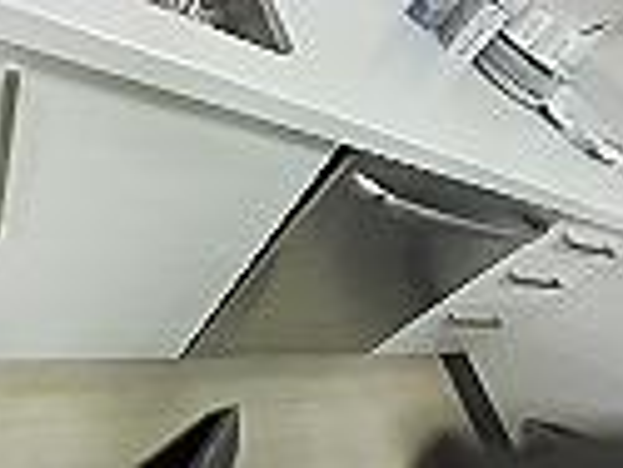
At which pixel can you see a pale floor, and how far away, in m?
[132, 405], 1.089 m

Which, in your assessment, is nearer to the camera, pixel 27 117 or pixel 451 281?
pixel 27 117

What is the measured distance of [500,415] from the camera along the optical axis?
1605 millimetres

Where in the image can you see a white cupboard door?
[117, 211]

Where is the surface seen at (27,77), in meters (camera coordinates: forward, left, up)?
(0.461, 0.295, 0.163)

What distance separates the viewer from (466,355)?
5.690 feet

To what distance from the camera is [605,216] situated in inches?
40.86

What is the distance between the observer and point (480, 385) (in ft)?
5.49

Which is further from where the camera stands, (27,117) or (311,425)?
(311,425)

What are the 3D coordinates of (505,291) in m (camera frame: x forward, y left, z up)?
(1.332, -0.564, -0.167)

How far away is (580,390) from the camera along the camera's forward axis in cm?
140.5

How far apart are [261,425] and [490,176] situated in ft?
2.94

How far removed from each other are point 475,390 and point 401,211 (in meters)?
1.21

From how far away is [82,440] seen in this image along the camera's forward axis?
3.235 ft

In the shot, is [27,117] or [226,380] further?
[226,380]

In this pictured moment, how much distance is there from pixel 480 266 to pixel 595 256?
38.6 cm

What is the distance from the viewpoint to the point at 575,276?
1.38 metres

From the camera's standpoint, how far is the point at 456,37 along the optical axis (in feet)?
3.70

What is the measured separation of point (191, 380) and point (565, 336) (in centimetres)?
114.8
